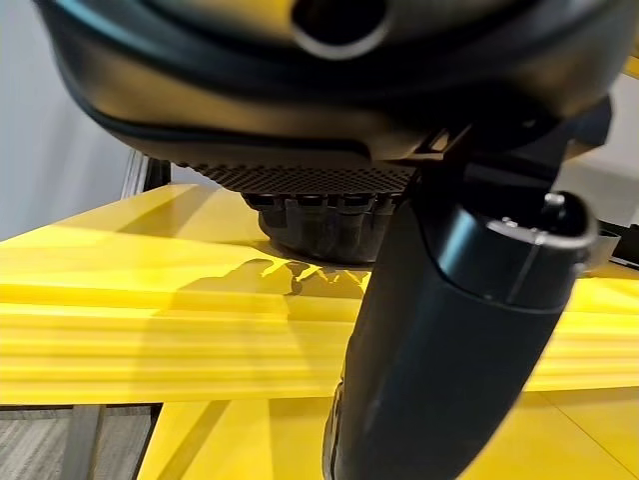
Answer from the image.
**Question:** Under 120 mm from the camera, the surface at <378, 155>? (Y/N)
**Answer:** Y

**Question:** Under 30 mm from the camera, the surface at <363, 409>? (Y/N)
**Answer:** N

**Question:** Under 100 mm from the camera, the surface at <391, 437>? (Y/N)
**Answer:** Y

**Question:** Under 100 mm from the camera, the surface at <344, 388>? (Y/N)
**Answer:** Y

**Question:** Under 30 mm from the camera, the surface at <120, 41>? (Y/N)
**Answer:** N

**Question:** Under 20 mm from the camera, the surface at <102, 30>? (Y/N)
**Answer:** N

